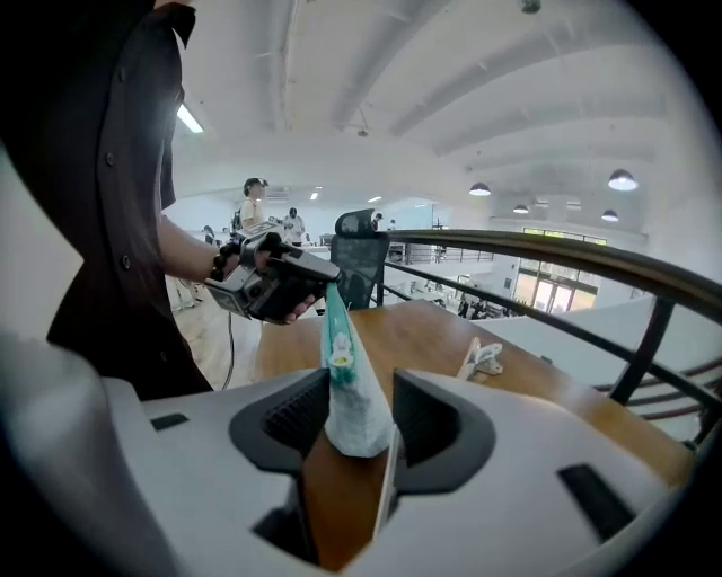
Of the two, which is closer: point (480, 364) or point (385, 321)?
point (480, 364)

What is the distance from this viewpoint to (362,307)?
3.335 feet

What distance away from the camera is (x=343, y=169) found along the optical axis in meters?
3.92

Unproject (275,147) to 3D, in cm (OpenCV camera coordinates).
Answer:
(-192.3, -314.8, 299.3)

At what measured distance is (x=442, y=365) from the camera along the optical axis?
315mm

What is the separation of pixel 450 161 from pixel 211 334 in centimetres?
701.1

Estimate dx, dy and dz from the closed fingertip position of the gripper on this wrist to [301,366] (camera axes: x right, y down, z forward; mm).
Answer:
(-115, 118, 216)

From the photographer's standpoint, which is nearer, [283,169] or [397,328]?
[397,328]

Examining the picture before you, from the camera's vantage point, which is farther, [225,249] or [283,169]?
[283,169]

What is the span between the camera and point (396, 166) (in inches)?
164.73

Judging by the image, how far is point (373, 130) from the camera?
11.015 feet

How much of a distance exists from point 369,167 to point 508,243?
474.0cm

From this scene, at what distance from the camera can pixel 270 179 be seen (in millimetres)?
3440

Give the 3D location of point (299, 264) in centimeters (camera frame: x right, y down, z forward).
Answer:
(-8.2, -2.8, 22.0)

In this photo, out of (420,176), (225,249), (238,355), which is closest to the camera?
(225,249)

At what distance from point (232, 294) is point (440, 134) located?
528.1 centimetres

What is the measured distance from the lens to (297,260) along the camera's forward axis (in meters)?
0.22

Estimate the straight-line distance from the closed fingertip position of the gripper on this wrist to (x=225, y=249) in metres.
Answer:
0.26

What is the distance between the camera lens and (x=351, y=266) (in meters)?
1.10

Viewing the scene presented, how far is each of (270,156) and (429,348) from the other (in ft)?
15.42

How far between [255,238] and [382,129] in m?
5.04

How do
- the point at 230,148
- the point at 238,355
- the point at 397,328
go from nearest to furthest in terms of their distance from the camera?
the point at 397,328, the point at 238,355, the point at 230,148

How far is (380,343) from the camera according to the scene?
407 millimetres

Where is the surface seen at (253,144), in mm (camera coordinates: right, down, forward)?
(-2373, -3116, 2741)

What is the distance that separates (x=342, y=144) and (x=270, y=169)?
1.85 meters

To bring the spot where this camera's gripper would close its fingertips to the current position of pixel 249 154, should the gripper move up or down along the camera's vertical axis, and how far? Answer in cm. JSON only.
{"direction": "up", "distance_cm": 299.2}

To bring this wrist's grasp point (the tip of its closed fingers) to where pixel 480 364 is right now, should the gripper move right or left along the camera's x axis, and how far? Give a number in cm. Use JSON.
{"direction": "right", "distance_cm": 24.4}
